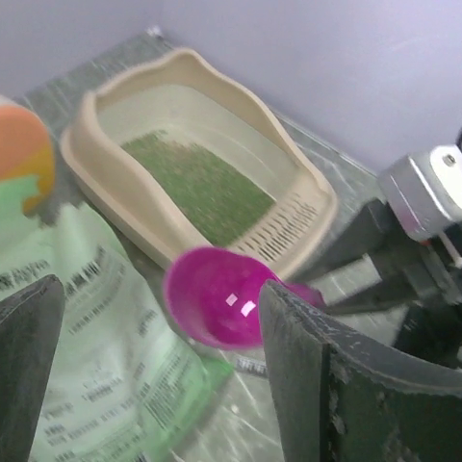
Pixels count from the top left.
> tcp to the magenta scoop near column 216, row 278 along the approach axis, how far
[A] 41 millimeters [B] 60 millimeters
A
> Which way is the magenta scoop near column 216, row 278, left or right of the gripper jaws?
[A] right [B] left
A
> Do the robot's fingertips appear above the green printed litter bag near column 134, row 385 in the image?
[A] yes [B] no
A
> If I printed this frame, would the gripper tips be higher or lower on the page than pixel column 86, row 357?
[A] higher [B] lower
A
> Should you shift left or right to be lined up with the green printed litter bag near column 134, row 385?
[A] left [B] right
A
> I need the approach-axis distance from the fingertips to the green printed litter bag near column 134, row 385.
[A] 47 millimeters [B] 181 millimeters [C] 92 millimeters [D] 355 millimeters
A
